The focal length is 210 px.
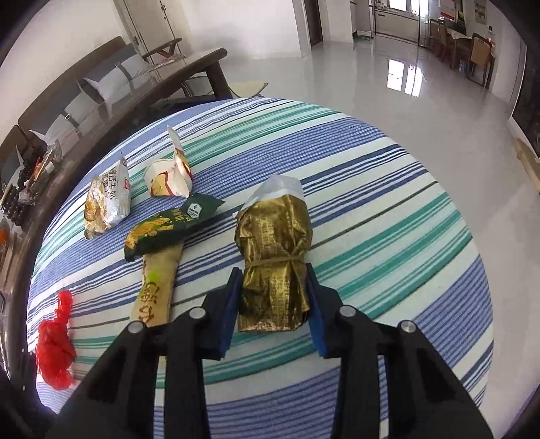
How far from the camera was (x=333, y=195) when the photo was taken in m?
0.160

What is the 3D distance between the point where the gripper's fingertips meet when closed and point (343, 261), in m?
0.050

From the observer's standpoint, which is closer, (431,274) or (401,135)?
(431,274)

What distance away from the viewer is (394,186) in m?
0.153

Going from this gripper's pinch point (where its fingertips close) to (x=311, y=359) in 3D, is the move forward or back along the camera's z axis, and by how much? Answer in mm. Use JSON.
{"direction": "back", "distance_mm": 27}

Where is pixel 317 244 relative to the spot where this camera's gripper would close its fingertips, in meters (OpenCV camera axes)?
(0.032, -0.023, 0.012)

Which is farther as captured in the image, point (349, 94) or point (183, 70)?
point (349, 94)

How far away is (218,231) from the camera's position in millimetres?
162

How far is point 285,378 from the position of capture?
0.323ft

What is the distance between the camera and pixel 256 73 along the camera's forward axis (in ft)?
5.360

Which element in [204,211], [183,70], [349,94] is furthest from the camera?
[349,94]

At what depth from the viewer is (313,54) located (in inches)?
71.48

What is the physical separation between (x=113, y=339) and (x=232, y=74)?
2.330 metres

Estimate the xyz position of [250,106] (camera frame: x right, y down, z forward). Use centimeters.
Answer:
(-2.7, -17.1, 26.7)

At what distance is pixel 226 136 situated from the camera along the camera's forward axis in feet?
0.763

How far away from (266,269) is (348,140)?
0.163 m

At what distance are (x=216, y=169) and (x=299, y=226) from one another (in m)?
0.128

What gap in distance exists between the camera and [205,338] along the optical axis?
0.220 feet

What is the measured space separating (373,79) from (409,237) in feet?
6.196

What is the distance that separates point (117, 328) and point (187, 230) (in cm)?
11.4

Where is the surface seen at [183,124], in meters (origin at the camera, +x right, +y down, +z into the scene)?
(-0.135, -0.157, 0.281)

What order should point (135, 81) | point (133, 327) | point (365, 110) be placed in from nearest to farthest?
point (133, 327)
point (135, 81)
point (365, 110)

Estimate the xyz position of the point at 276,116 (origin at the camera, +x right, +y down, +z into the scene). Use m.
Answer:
(0.010, -0.136, 0.238)

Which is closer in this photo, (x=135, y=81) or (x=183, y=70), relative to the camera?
(x=183, y=70)

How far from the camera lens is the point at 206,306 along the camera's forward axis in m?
0.084

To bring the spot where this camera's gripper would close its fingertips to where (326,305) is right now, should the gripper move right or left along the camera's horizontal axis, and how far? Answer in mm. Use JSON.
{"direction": "right", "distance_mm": 24}

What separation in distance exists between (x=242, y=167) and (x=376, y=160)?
0.130 metres
